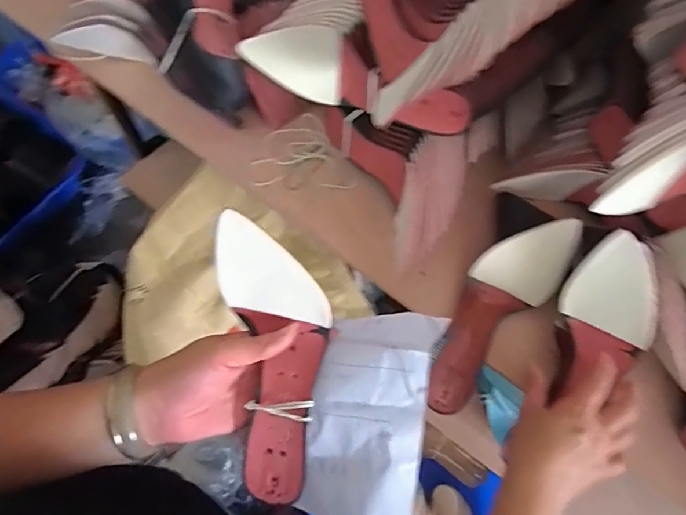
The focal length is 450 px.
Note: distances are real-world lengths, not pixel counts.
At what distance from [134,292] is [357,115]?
624 millimetres

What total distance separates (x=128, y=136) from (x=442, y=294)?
140.3cm

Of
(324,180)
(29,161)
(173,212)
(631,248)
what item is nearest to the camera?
(631,248)

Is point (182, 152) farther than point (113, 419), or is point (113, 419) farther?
point (182, 152)

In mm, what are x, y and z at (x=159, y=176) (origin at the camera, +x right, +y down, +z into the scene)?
(-479, -214, 1218)

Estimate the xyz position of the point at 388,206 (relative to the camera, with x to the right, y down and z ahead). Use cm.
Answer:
(6.0, -6.5, 57.7)

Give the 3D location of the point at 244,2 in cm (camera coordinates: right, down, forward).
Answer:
(-13.6, -35.5, 63.7)

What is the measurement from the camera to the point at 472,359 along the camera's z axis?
0.487 meters

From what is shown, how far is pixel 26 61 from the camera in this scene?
5.507ft

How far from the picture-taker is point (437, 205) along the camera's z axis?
493 millimetres

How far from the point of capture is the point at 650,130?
38.1 cm

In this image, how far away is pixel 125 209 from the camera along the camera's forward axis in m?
1.613

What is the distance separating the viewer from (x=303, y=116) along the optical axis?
0.615 meters

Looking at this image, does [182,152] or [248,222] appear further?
[182,152]

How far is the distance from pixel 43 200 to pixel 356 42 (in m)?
1.372

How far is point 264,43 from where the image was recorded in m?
0.507

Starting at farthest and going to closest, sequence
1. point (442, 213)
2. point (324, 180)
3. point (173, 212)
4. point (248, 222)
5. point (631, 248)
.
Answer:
point (173, 212) → point (324, 180) → point (442, 213) → point (631, 248) → point (248, 222)

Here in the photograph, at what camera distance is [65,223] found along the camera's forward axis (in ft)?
5.555

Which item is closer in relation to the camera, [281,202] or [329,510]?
[329,510]

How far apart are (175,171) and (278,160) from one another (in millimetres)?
728

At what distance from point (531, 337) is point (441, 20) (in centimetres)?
35.0

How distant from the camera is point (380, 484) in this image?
1.139ft

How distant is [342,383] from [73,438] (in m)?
0.192
